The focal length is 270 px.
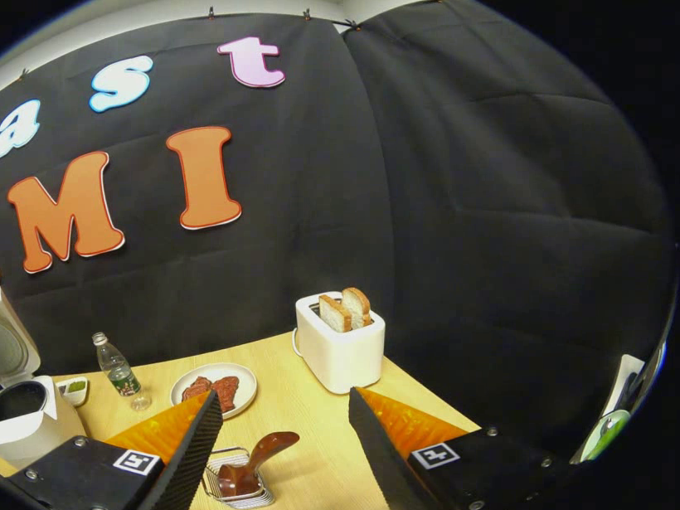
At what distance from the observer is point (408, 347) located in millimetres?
886

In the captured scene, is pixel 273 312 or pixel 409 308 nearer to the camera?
pixel 273 312

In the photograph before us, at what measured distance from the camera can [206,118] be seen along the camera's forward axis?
54.4cm

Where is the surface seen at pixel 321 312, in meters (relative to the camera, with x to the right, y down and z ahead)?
(-0.036, 0.131, 0.525)

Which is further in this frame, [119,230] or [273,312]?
[273,312]

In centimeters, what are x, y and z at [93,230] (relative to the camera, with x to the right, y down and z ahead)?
(-60.1, -8.9, 44.6)

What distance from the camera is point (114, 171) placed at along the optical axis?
45.0cm

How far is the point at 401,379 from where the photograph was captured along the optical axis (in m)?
0.491

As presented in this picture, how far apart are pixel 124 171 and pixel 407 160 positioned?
0.795m

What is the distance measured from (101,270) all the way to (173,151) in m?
0.405

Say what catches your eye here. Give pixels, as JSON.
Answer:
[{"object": "rice cooker", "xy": [25, 424]}, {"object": "wire chopstick holder", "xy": [236, 480]}]

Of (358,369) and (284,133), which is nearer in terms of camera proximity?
(358,369)

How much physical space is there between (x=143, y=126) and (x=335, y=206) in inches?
23.56

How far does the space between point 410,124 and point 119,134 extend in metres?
0.822

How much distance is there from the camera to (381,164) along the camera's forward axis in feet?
2.716

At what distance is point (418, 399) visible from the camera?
425 millimetres

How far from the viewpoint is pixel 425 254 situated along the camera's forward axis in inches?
31.31

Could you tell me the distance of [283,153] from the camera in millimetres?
668
